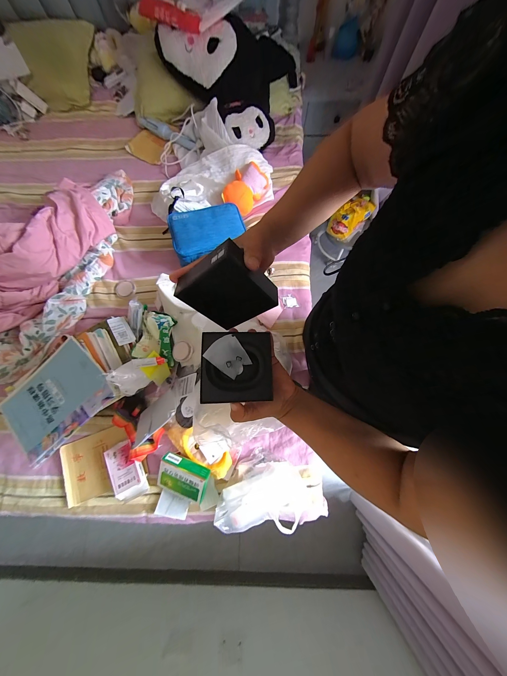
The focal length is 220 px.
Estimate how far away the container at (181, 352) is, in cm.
72.1
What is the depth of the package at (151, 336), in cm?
73.6
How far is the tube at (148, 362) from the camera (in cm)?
70.5
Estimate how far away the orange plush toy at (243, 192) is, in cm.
87.2
